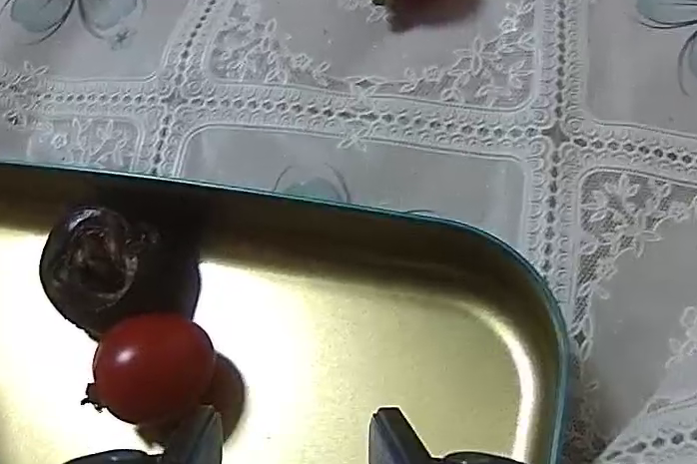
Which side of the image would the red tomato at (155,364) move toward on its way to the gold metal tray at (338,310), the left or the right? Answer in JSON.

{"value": "right"}

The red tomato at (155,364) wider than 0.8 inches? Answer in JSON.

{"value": true}

